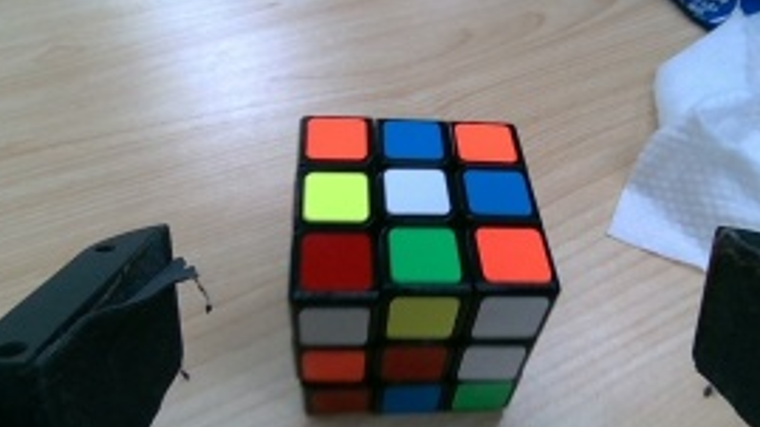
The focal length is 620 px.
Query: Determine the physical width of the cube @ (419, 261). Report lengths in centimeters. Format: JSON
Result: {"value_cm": 5.3}
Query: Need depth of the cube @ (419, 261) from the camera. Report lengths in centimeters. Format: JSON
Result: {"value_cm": 12.7}
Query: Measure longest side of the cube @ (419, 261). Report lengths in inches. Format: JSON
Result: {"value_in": 3.0}
